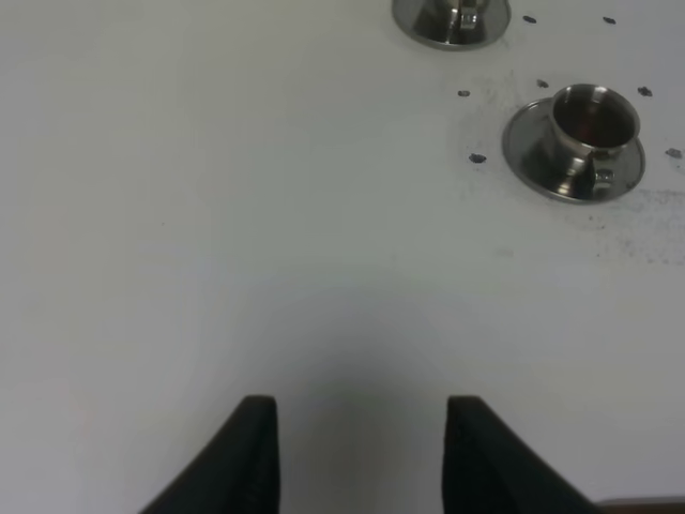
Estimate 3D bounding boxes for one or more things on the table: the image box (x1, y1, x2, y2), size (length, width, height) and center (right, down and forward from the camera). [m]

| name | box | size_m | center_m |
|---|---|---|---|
| metal saucer | [503, 99, 645, 205] | [0.094, 0.069, 0.028] | [0.154, -0.069, 0.439] |

